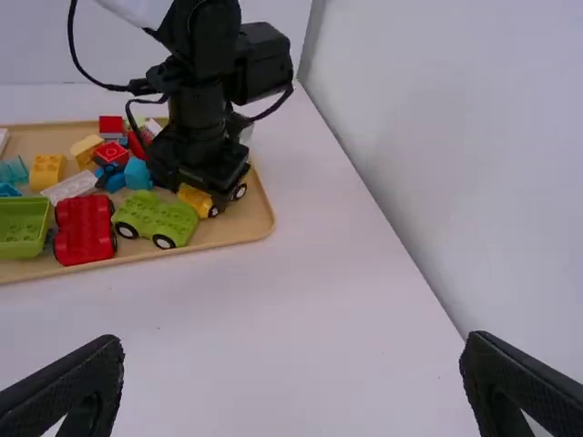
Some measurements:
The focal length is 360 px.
**How far do the arm's fingertips sit from the green car at (156, 218) (metres)? Reply in plain English.**
The gap from the gripper tips to the green car at (156, 218) is around 0.386 m.

